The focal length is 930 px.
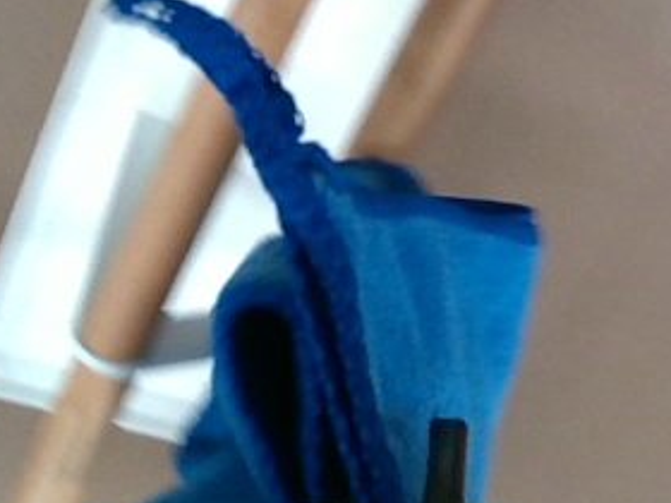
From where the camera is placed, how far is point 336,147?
0.34 metres

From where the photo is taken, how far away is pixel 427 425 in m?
0.17

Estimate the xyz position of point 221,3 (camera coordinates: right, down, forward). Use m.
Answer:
(-0.038, -0.083, 0.311)

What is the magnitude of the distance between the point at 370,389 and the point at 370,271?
2.5 cm

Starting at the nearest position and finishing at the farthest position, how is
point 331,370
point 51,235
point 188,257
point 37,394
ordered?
point 331,370, point 188,257, point 51,235, point 37,394

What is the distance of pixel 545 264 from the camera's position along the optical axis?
37.4cm

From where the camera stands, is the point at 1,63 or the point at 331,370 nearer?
the point at 331,370

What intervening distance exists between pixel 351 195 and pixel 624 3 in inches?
8.13

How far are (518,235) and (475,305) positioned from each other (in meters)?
0.02

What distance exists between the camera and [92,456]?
236 millimetres

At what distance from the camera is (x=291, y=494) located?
0.548 ft

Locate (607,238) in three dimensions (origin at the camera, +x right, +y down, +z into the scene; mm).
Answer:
(111, -5, 372)

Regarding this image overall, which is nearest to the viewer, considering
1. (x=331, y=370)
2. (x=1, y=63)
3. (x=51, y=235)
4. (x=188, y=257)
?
(x=331, y=370)

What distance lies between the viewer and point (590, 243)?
372mm

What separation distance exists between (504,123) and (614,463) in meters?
0.18

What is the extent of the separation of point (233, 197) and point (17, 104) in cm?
7.8

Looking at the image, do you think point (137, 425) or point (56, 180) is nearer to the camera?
point (56, 180)

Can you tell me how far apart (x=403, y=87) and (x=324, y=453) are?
0.20 m

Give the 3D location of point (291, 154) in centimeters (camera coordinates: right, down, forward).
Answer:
(-0.7, -1.6, 15.1)

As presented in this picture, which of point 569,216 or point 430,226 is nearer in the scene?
point 430,226

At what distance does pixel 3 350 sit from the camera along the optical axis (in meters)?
0.37

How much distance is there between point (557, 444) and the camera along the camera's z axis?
42.0 cm

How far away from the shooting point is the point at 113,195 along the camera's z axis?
0.34m
